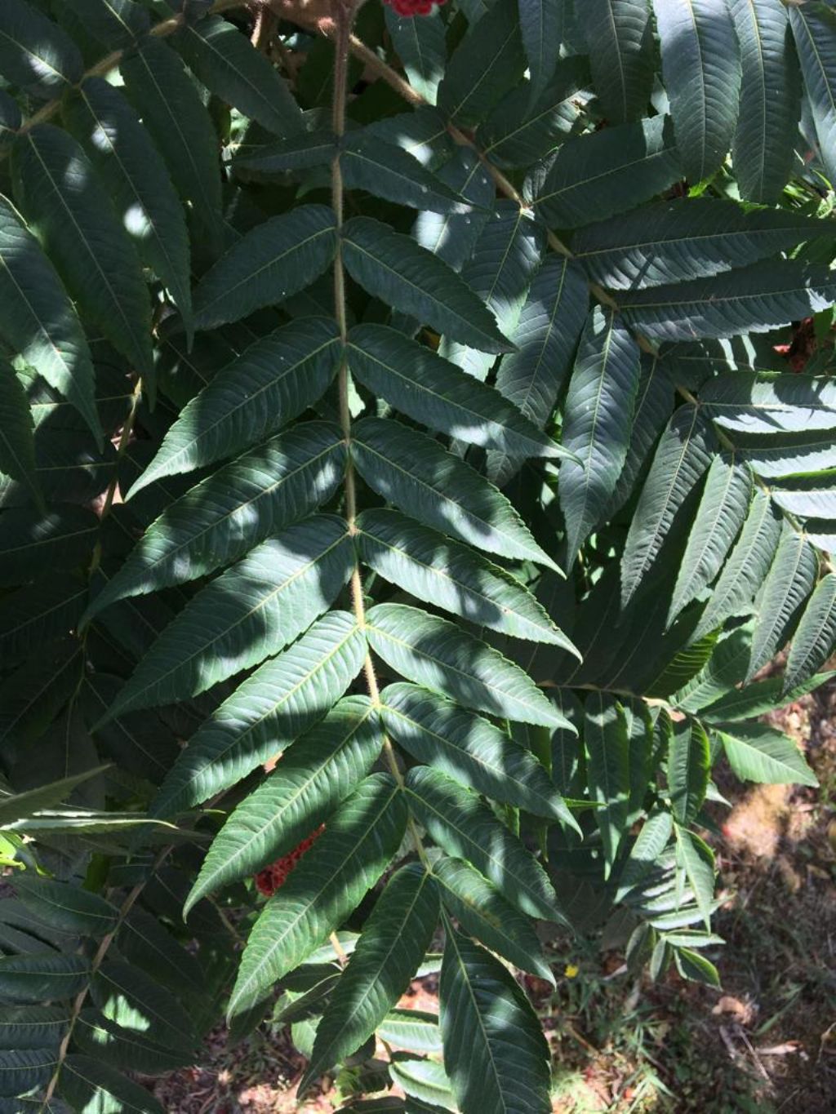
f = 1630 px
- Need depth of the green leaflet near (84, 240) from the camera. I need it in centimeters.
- around 61.5cm
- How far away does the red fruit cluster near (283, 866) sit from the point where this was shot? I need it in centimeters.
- around 78.4cm
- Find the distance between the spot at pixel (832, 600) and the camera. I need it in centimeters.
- around 71.0cm
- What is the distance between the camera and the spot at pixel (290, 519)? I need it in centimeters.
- around 62.7cm
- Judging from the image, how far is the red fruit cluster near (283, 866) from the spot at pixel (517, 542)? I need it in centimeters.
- around 24.6cm
